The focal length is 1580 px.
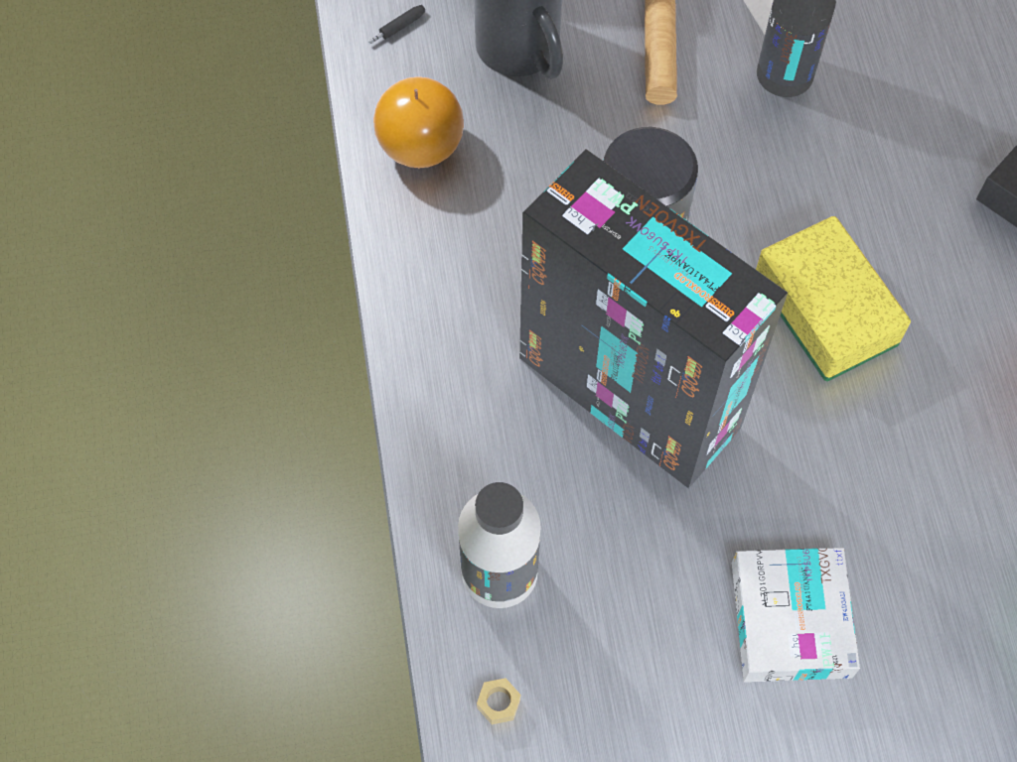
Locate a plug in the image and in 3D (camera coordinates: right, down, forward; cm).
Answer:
(399,23), at (-8.8, -29.0, 127.8)

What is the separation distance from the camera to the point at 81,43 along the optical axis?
241.0cm

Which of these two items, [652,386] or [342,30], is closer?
[652,386]

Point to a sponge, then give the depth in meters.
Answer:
[833,299], 1.138 meters

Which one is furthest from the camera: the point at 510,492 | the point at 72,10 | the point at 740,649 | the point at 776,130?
the point at 72,10

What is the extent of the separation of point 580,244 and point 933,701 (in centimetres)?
39.3

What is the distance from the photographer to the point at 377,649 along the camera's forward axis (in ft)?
6.595

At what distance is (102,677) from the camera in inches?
78.50

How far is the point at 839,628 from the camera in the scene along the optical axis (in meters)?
1.047

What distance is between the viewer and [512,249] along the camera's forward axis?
1200mm

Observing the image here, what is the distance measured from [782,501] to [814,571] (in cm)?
6.7

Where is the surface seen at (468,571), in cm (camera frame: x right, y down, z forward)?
(-2.6, 12.5, 103.7)

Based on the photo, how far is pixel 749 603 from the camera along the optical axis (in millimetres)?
1054

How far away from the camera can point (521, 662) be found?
3.491ft

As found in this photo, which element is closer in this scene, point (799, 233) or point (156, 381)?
point (799, 233)

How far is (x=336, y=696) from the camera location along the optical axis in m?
1.985

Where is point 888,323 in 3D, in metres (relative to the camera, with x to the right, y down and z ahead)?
(0.272, -0.041, 1.129)

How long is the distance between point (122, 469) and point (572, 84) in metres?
1.082

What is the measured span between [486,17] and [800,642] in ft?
1.735
